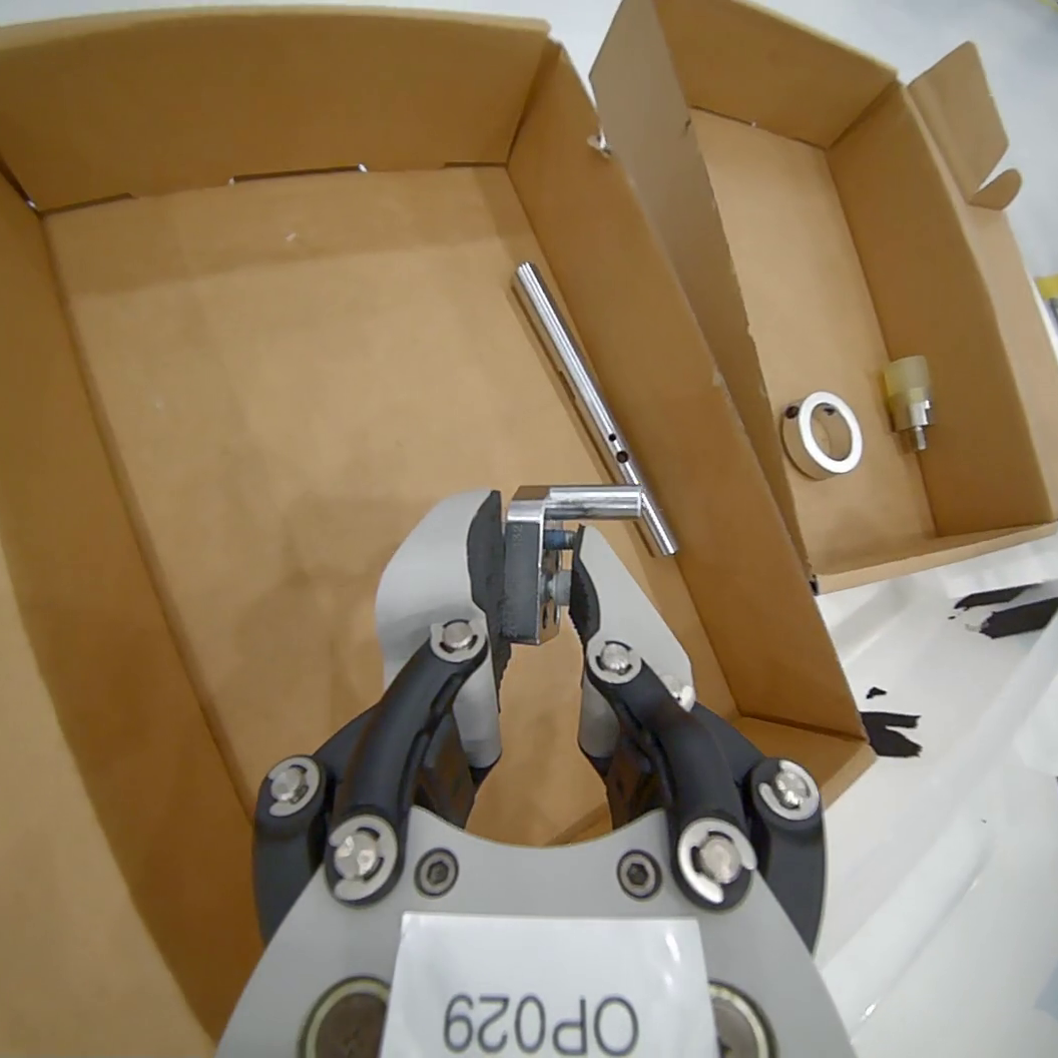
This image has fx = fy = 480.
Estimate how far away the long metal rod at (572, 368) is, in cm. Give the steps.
Real size ≈ 15.2 cm
Opposite edges: (519, 266), (670, 555)
Apparent size = √((670 - 519)² + (555 - 266)²) = 326 px
Distance from the camera = focal length × real size / apparent size = 480 × 15.2 / 326 = 22.4 cm
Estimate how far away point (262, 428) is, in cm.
18.1
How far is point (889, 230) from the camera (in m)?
0.316
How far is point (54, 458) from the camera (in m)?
0.128
